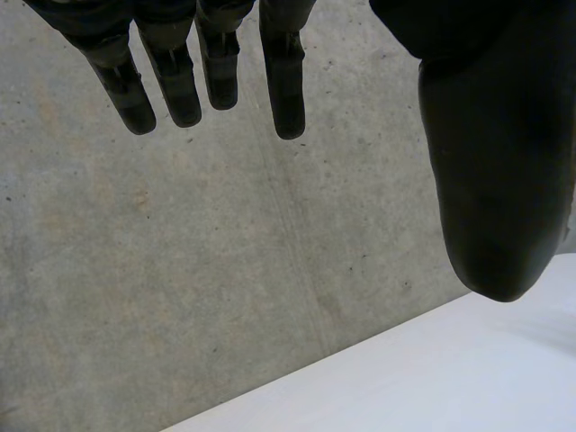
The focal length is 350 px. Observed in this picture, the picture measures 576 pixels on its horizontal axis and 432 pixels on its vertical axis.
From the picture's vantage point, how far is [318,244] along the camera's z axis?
71.9 centimetres

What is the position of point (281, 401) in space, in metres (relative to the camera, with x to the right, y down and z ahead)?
(-0.013, 0.321, 0.616)

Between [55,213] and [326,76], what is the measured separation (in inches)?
22.43

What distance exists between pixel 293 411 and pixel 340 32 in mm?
734

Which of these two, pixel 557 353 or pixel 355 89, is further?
pixel 355 89

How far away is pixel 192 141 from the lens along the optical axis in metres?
0.656

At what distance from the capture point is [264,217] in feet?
2.265

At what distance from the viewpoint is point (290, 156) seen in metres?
0.705

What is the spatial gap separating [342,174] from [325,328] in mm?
318

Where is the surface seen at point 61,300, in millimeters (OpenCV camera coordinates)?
(-390, 139, 601)

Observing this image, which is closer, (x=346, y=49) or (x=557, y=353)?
(x=557, y=353)

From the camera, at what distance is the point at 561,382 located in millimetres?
521

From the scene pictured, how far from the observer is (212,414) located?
0.638m

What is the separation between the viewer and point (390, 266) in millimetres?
761

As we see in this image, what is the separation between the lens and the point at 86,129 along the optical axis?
0.611m

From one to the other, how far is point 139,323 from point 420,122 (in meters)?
0.710

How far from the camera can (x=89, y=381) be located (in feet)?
2.004

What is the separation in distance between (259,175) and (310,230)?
150 millimetres

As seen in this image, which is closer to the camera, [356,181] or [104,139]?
[104,139]

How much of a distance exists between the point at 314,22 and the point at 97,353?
755mm

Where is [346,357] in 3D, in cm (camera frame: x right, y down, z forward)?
(11.2, 27.3, 69.2)
